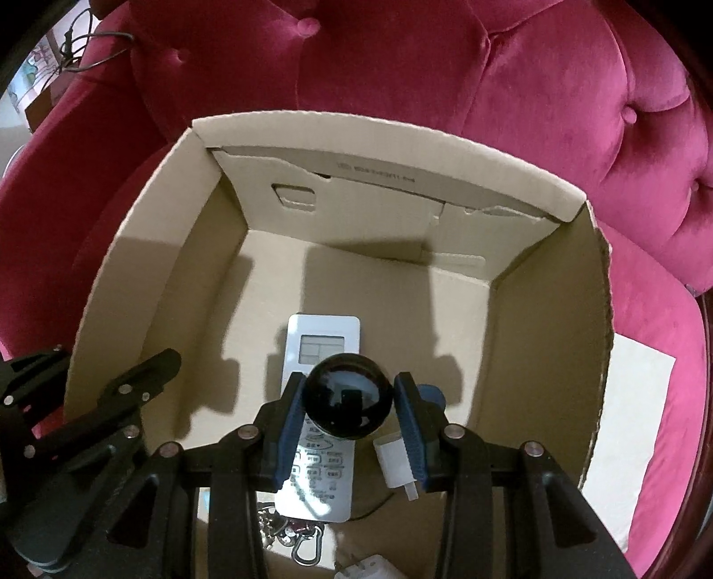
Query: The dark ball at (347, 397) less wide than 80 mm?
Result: Yes.
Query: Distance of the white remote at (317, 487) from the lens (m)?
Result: Approx. 0.134 m.
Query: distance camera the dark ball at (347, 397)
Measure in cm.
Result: Approx. 10.1 cm.
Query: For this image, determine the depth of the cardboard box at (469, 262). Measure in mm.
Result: Approx. 176 mm.
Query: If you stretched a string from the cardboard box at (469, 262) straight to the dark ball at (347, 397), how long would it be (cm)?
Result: Approx. 12.9 cm.
